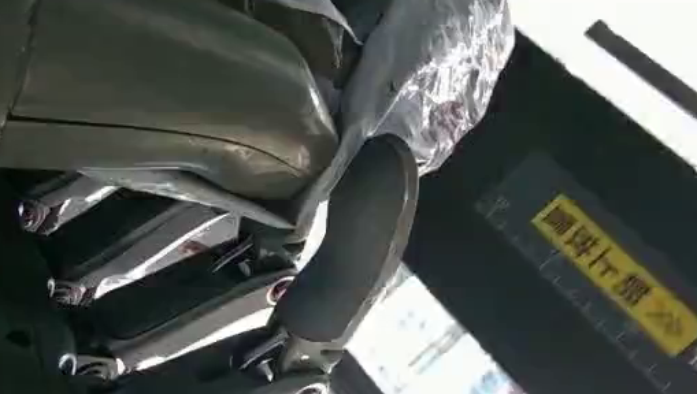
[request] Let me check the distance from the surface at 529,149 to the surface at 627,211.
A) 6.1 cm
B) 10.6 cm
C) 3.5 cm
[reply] A
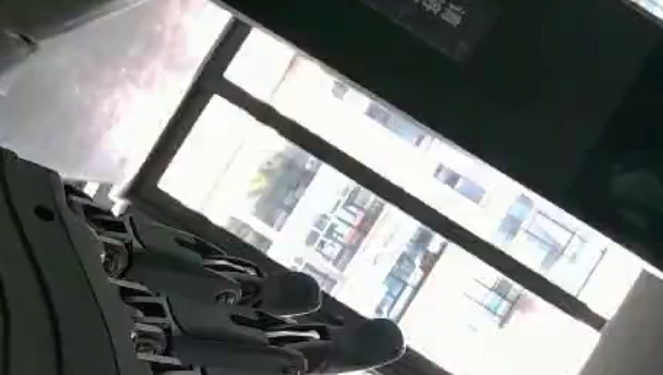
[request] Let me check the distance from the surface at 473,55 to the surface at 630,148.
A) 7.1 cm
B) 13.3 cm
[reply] B
